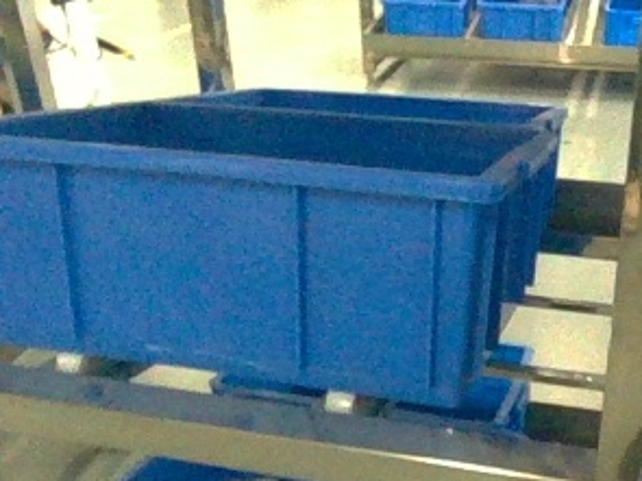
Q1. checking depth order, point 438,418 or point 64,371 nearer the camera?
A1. Point 438,418

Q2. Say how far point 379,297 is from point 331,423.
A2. 9.9 cm

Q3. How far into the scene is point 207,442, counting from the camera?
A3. 64.9 cm

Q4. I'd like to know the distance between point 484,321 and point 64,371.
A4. 34.3 cm

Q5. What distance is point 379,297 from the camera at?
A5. 62.4 cm

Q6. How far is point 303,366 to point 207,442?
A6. 8.7 cm

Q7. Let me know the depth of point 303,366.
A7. 66.1 cm

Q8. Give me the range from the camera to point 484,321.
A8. 63.1 cm

